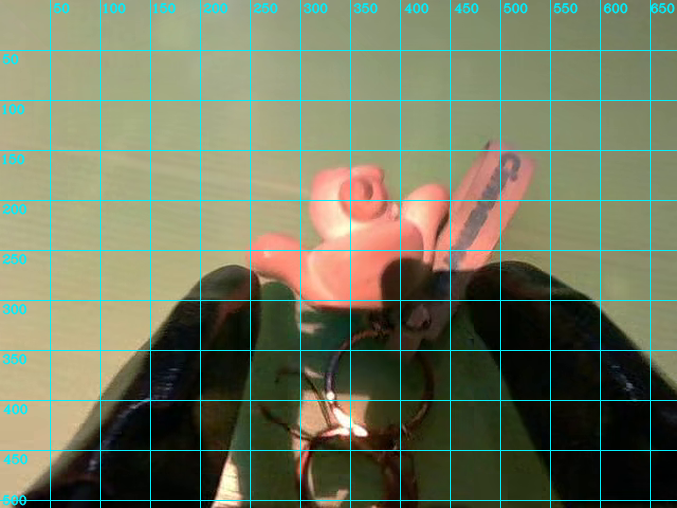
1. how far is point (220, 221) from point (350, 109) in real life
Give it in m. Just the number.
0.056
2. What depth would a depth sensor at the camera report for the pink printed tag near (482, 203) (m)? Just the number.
0.107
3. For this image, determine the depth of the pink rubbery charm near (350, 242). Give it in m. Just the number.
0.094
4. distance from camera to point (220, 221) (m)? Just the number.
0.125
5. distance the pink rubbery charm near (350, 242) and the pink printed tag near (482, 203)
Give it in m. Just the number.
0.038
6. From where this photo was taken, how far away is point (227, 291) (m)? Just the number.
0.084
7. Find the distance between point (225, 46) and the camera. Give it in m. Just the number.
0.151
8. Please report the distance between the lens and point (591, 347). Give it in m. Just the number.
0.066
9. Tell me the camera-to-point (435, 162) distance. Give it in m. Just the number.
0.130
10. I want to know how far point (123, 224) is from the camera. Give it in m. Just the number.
0.124
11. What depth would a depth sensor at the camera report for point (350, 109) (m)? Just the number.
0.139
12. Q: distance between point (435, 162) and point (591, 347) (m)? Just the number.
0.077
